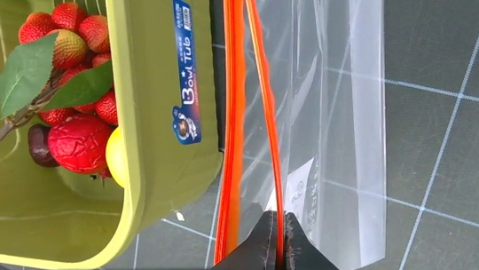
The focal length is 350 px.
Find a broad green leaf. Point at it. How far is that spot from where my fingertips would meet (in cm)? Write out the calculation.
Where the fingertips would meet: pixel (278, 219), depth ≈ 14.9 cm
Broad green leaf: pixel (24, 77), depth ≈ 30.4 cm
Ahead = object depth - fingertip depth = 30.4 - 14.9 = 15.5 cm
Right of the fingertips ≈ -22.8 cm
Down from the fingertips ≈ -10.6 cm
Total distance = √(ahead² + right² + down²) = √(15.5² + (-22.8)² + (-10.6)²) = 29.5 cm
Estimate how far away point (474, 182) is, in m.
0.313
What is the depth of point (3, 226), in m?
0.343
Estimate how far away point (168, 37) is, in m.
0.265
